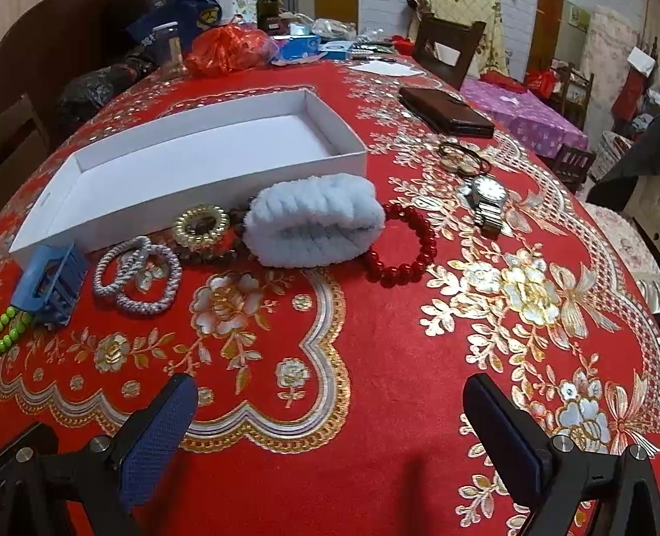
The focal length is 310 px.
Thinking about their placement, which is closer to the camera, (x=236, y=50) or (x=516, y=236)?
(x=516, y=236)

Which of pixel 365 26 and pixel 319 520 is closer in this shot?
pixel 319 520

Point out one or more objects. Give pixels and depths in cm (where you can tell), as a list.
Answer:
- silver watch (488, 203): 23.8 cm
- shallow white tray (69, 215): 25.3 cm
- dark brown wallet (445, 111): 36.7 cm
- pale blue fluffy scrunchie (316, 220): 17.1 cm
- bottle (269, 1)
- red bead bracelet (406, 251)

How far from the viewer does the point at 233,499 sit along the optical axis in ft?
0.348

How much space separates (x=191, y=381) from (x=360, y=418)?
0.257ft

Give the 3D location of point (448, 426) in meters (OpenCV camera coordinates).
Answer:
(0.058, 0.075, 0.130)

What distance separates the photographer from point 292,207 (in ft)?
0.547

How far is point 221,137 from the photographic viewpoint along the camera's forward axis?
33.9 centimetres

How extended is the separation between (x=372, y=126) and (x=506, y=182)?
172mm

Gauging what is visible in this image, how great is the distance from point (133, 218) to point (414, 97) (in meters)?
0.410

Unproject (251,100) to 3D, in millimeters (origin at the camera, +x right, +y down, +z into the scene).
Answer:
(-100, -218, 356)

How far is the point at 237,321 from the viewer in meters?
0.171

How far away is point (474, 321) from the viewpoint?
17.1cm

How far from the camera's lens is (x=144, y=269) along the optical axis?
0.198 metres

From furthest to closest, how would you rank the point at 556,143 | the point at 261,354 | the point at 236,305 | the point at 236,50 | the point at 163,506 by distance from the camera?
1. the point at 556,143
2. the point at 236,50
3. the point at 236,305
4. the point at 261,354
5. the point at 163,506

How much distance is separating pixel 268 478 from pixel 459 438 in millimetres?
91

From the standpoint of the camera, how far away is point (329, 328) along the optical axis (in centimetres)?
16.8

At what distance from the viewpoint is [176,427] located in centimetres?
8.7
